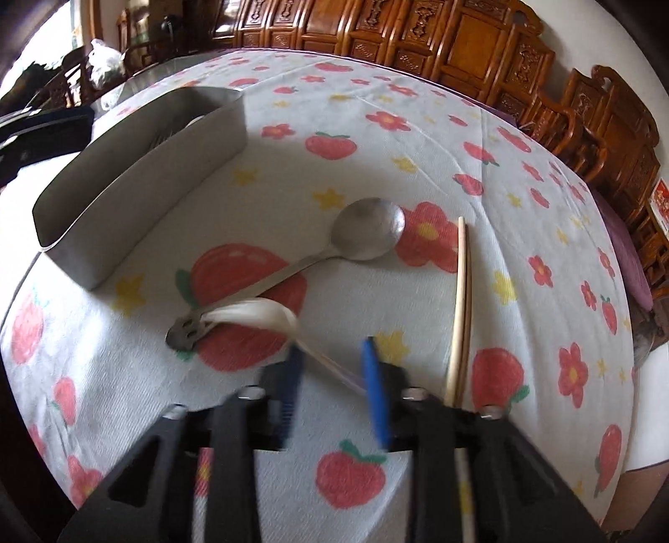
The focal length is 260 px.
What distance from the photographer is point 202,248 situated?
0.502 ft

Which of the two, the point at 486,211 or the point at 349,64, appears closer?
the point at 486,211

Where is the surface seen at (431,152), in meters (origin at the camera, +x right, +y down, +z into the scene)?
(0.107, -0.141, 0.241)

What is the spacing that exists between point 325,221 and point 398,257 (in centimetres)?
5.5

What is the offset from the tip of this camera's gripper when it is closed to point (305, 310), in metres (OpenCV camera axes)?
(-0.016, -0.021, 0.011)

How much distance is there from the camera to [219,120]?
158 millimetres

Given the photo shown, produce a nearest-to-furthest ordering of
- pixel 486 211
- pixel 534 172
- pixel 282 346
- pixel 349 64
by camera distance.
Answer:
1. pixel 282 346
2. pixel 486 211
3. pixel 534 172
4. pixel 349 64

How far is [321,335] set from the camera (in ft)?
0.44

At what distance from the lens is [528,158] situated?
304 mm

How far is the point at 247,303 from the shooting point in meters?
0.12

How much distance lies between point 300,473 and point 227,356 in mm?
71

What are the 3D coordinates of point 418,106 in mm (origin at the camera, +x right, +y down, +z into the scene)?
(133, -271, 315)

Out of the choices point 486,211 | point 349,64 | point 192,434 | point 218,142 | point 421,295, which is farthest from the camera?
point 349,64

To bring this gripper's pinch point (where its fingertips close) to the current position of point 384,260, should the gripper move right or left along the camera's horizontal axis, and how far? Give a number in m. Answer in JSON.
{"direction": "right", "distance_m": 0.032}

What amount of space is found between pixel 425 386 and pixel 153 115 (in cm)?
34.5

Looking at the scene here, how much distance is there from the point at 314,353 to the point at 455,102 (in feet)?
1.71

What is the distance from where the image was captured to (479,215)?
199mm

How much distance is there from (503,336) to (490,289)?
0.118 ft

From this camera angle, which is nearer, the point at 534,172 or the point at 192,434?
the point at 192,434

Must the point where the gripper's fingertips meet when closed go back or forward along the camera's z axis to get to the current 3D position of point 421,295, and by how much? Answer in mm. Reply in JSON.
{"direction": "forward", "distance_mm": 24}

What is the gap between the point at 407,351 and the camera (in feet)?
0.44

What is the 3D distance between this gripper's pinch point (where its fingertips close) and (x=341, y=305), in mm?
28

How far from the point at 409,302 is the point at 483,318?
0.181ft

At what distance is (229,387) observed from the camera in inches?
4.54

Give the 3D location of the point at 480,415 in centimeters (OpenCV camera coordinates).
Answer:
(4.9, 4.4, 6.7)

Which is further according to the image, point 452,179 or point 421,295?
point 452,179

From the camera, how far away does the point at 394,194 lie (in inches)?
7.69
